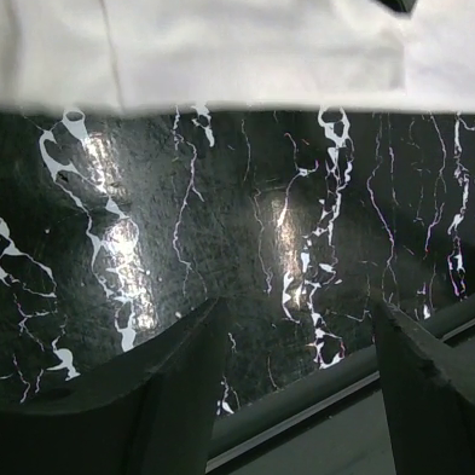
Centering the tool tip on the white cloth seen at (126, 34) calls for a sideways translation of 8.9 centimeters left.
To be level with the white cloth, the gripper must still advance 15.2 centimeters.
